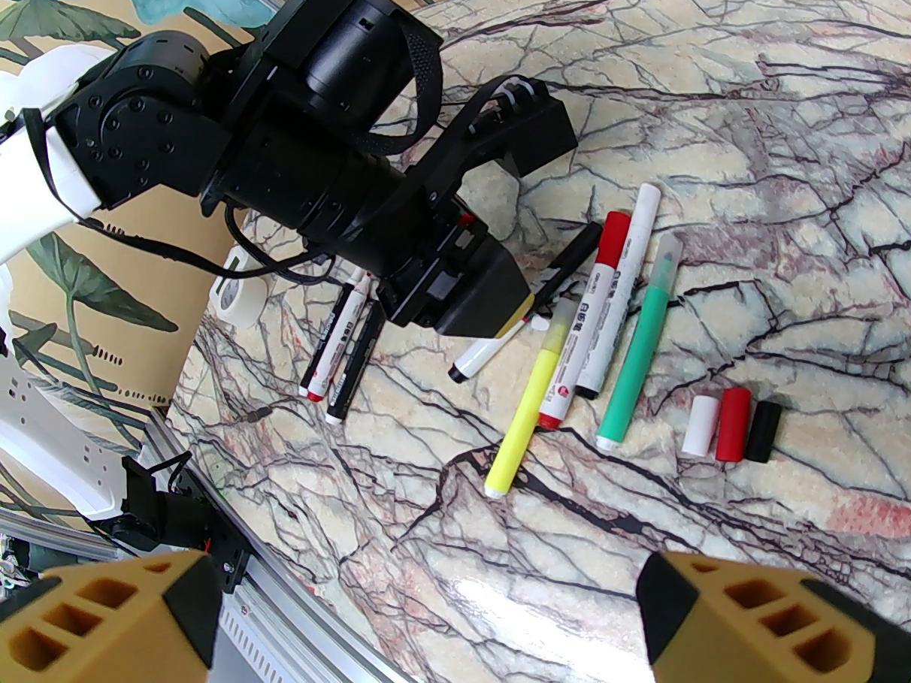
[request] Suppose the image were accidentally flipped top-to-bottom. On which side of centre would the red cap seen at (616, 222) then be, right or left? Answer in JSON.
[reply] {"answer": "right"}
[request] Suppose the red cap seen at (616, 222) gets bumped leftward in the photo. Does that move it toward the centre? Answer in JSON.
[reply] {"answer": "yes"}
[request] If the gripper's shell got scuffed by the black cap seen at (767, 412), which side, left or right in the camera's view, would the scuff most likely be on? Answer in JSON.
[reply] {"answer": "right"}
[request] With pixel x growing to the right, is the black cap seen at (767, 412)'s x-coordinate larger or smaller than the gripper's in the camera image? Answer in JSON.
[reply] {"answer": "larger"}
